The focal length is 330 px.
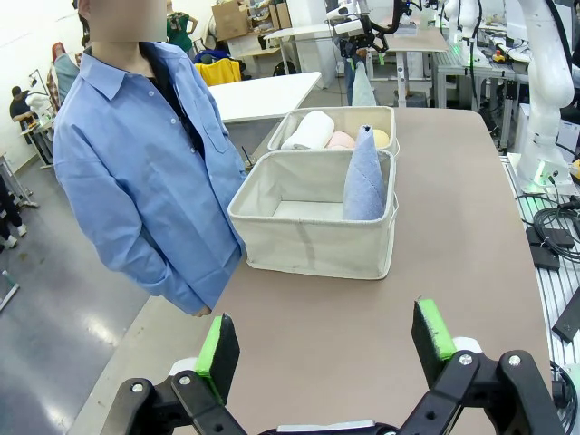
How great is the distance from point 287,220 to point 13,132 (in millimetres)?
5535

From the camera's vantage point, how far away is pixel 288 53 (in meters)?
3.90

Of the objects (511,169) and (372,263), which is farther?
(511,169)

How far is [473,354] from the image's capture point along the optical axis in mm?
85

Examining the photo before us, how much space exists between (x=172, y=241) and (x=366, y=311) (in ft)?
1.18

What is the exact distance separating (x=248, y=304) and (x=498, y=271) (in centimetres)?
46.9

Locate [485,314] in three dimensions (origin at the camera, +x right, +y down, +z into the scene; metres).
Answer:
(0.325, 0.154, 0.464)

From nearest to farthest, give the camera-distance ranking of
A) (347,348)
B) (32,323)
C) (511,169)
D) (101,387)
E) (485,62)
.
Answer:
1. (347,348)
2. (511,169)
3. (101,387)
4. (485,62)
5. (32,323)

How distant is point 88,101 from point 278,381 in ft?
1.74

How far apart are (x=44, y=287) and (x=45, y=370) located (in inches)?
32.47

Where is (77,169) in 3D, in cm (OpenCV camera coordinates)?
(-32.2, -7.9, 42.4)

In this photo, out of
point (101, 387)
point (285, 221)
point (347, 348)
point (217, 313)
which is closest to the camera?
point (347, 348)

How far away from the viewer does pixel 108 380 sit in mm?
1412

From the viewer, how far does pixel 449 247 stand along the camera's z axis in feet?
1.92

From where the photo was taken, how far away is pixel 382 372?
0.44 metres

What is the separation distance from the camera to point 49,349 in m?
1.62

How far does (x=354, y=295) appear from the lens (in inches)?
21.77

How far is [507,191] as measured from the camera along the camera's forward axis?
2.192 feet

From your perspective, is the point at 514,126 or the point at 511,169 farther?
the point at 514,126

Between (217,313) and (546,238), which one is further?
(546,238)

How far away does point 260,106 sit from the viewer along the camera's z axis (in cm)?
144.1

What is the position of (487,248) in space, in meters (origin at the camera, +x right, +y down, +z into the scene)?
(0.389, 0.052, 0.564)

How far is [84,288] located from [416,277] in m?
2.26
